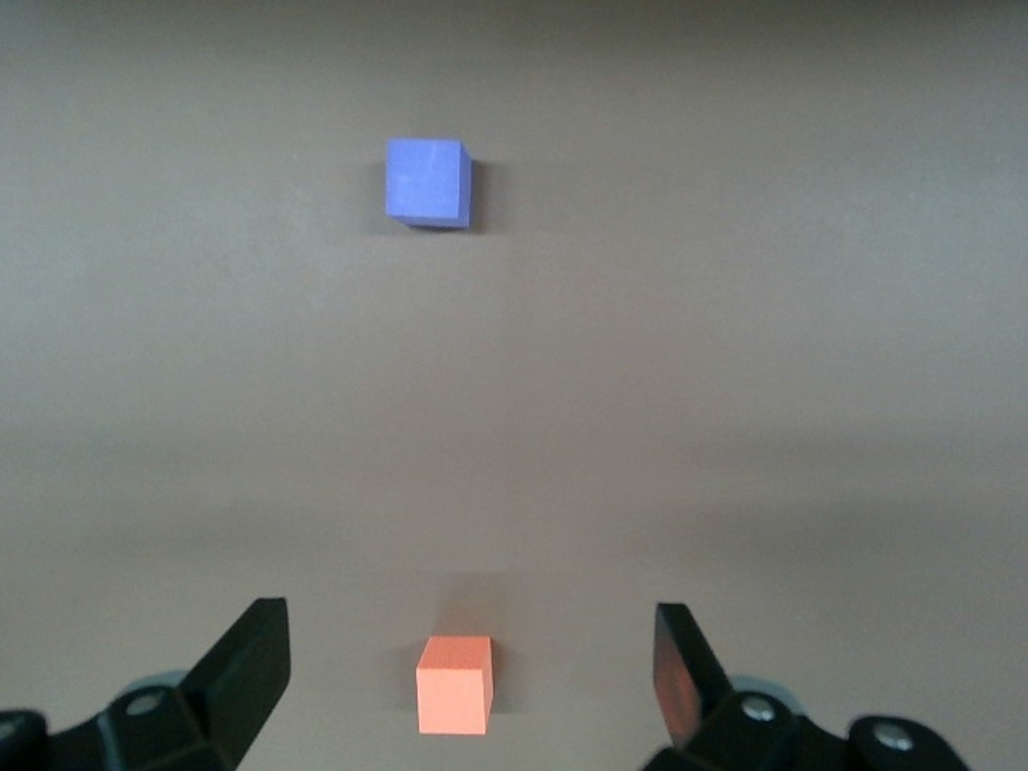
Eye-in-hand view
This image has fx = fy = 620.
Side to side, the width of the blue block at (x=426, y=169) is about 67 mm.
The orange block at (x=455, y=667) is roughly 66 mm across.
